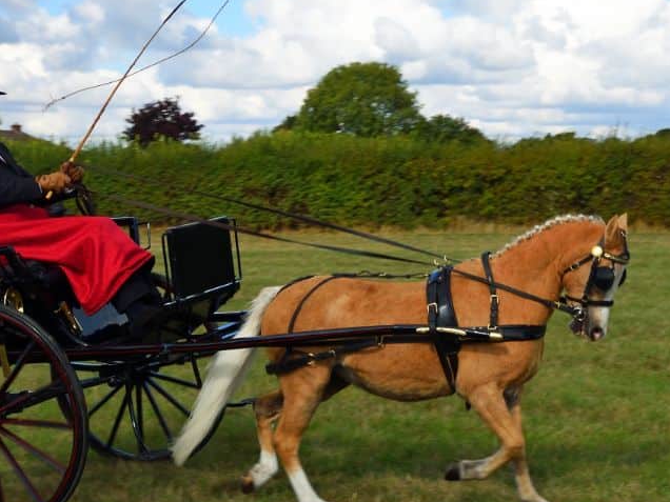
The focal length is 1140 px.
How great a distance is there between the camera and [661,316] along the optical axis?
12121 mm

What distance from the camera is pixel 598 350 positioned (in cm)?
1051

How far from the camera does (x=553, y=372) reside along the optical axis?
376 inches

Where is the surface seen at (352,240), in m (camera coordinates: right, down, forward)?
(0.36, -0.22, 23.61)

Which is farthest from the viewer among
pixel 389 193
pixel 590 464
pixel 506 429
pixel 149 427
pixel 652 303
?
pixel 389 193

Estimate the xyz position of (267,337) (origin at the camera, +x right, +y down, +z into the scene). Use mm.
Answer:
(-350, 446, 5896)

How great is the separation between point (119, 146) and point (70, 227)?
77.9 feet

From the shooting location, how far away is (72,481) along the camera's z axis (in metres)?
5.67

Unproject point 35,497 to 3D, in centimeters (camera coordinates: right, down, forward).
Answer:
(-153, 126, 585)

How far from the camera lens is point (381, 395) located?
611 cm

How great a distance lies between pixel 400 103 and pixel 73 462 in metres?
48.8

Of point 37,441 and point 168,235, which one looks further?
point 37,441

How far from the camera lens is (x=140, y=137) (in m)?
33.1

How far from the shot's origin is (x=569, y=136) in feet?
81.7

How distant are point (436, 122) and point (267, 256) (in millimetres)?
26115

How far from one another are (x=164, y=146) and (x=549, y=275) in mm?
23273

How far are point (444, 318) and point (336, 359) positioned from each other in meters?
0.64

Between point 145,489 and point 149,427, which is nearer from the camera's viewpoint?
point 145,489

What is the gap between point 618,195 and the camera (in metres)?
23.6

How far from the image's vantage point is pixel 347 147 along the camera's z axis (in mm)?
26303

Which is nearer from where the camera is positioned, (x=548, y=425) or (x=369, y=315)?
(x=369, y=315)

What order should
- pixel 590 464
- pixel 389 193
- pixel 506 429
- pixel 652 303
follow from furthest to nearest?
pixel 389 193
pixel 652 303
pixel 590 464
pixel 506 429

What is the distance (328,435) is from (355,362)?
6.44 ft
